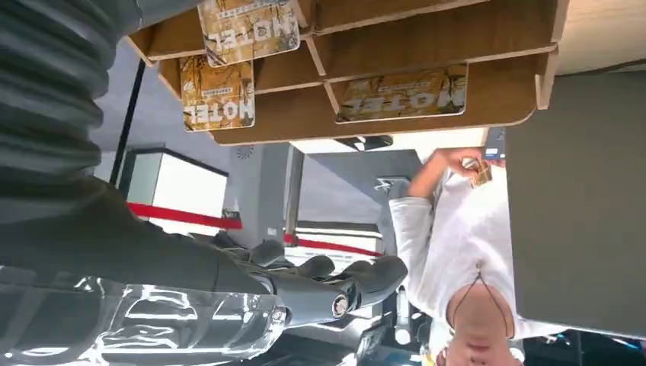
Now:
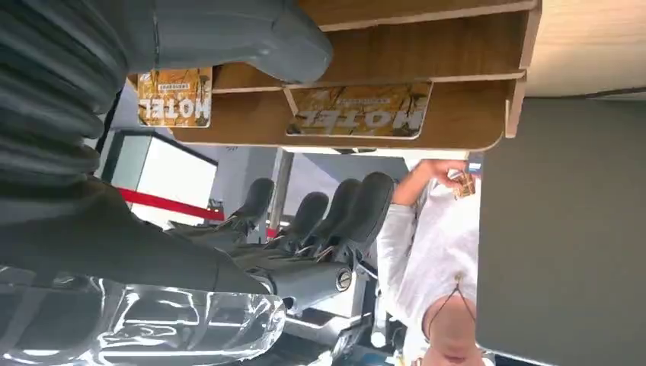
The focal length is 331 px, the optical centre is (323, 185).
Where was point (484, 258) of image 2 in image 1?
[517, 234]
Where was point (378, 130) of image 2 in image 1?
[424, 110]
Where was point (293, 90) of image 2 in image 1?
[333, 83]
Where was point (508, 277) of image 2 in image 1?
[542, 250]
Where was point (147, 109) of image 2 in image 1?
[192, 115]
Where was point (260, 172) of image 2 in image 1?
[273, 179]
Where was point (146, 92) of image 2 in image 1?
[190, 100]
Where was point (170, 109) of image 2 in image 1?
[214, 113]
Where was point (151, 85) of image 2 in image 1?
[194, 92]
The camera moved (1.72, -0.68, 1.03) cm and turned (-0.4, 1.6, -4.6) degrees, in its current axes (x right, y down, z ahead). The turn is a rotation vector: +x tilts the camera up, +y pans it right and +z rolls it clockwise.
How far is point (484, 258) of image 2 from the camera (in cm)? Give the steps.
In image 1: (517, 234)
Lens distortion: small
With the camera's turn undone = (517, 234) rotated by (0.4, -1.6, 4.6) degrees = (500, 246)
Shift in x = 500 - 484 = 16 px
Pixels from centre = 500 - 323 = 177 px
Depth = (focal length × move right - pixels from centre × move ahead) / shift = (331 × 1.72 - 177 × 1.03) / 16 = (569.32 - 182.31) / 16 = 387.01 / 16 = 24.2 cm
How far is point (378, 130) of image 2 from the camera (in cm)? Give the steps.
In image 1: (424, 110)
Lens distortion: small
With the camera's turn undone = (424, 110) rotated by (0.4, -1.6, 4.6) degrees = (420, 116)
Shift in x = 420 - 378 = 42 px
Pixels from centre = 420 - 323 = 97 px
Depth = (focal length × move right - pixels from centre × move ahead) / shift = (331 × 1.72 - 97 × 1.03) / 42 = (569.32 - 99.91) / 42 = 469.41 / 42 = 11.2 cm
